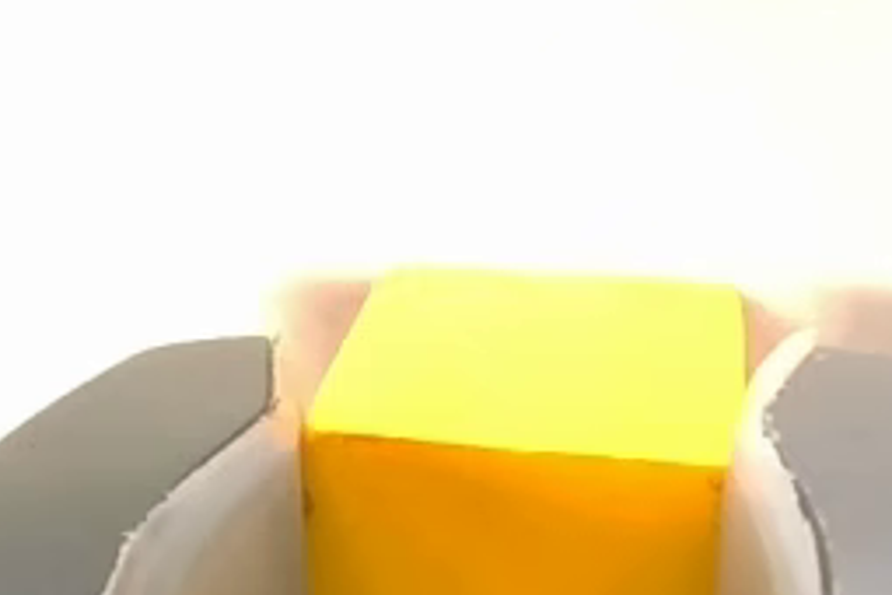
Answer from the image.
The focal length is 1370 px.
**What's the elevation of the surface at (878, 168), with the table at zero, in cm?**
0.0 cm.

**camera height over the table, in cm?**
14.1 cm.

